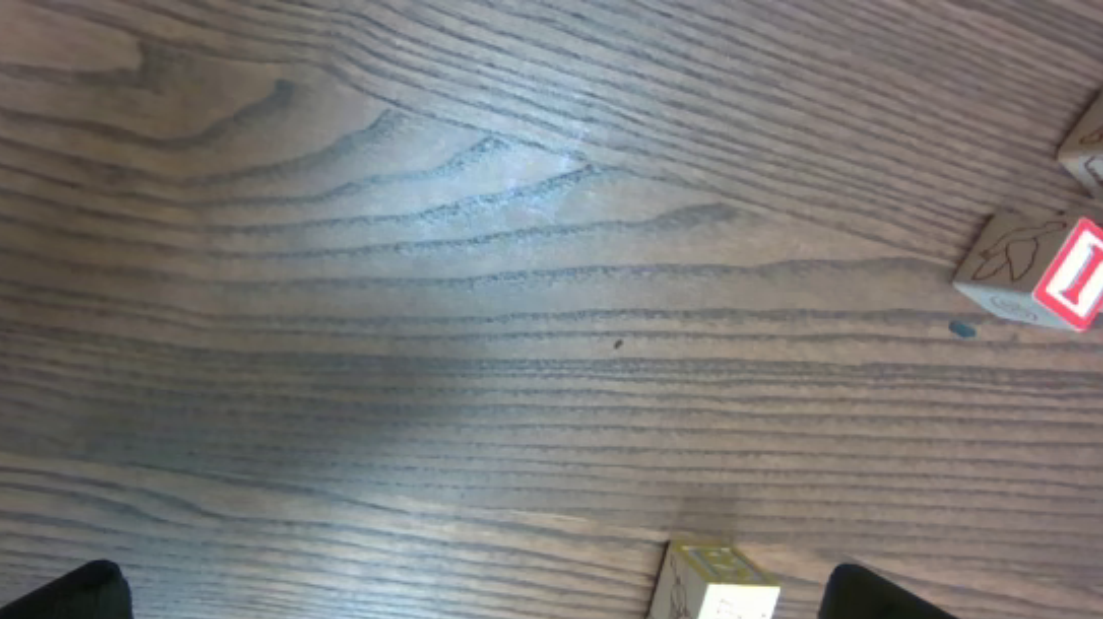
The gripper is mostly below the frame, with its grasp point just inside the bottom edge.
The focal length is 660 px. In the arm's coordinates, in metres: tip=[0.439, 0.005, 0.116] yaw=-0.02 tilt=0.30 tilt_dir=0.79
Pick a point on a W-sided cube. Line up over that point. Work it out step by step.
W-sided cube: at (1036, 264)
Spot straight below the gripper: (382, 383)
Error right in the image ≈ 0.217 m
Error up in the image ≈ 0.038 m
Image right, in the arm's axes = (cos(yaw), sin(yaw)) = (cos(-0.02), sin(-0.02)) = (1.000, -0.020)
Image up, in the arm's axes = (-sin(yaw), cos(yaw)) = (0.020, 1.000)
Move = error right × image right + error up × image up = 0.217 × (1.000, -0.020) + 0.038 × (0.020, 1.000) = (0.218, 0.034) m
New position = tip + move = (0.439, 0.005) + (0.218, 0.034) = (0.657, 0.039) m
Length of the move = √(0.218² + 0.034²) = 0.221 m
Already lined up (within 0.02 m)? 0.221 ≥ 0.02, so no
